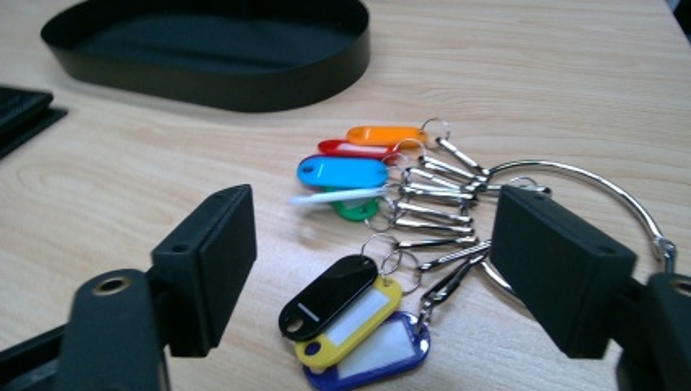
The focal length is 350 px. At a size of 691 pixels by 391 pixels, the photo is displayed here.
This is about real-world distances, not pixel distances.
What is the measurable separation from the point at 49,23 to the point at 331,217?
0.321 meters

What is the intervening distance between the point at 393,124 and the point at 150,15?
0.317 m

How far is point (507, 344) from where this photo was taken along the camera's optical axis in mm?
130

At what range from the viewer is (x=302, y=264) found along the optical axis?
159 millimetres

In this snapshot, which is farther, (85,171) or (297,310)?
(85,171)

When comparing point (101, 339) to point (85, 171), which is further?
point (85, 171)

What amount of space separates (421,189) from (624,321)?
0.115 meters

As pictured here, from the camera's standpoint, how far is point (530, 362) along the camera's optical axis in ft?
0.412

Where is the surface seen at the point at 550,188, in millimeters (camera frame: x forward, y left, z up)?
(169, -99, 4)

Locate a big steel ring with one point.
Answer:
(587, 184)

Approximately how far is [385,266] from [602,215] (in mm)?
107

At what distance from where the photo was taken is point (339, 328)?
13.2cm

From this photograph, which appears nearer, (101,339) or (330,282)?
(101,339)

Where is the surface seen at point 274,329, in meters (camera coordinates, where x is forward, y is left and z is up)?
(0.140, 0.027, -0.053)

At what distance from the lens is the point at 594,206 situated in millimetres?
170

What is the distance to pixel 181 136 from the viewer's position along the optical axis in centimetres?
23.0

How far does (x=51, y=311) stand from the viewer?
15.2 cm

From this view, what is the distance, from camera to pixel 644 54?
0.864 feet
